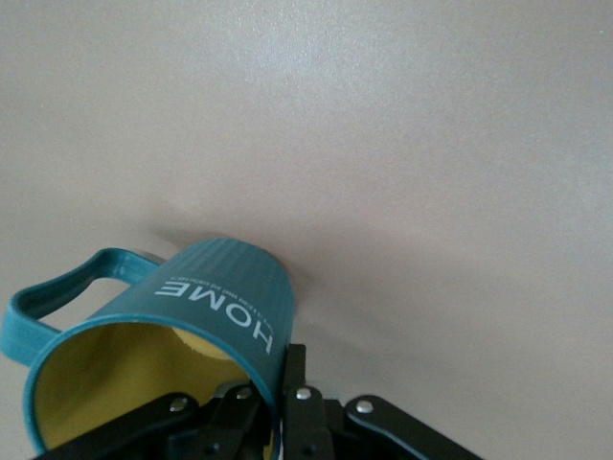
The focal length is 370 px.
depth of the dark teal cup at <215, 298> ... 12.8 centimetres
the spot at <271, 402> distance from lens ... 11.5 centimetres
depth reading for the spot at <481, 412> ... 22.0 centimetres
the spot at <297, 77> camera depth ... 18.6 centimetres
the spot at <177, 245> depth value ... 20.7 centimetres
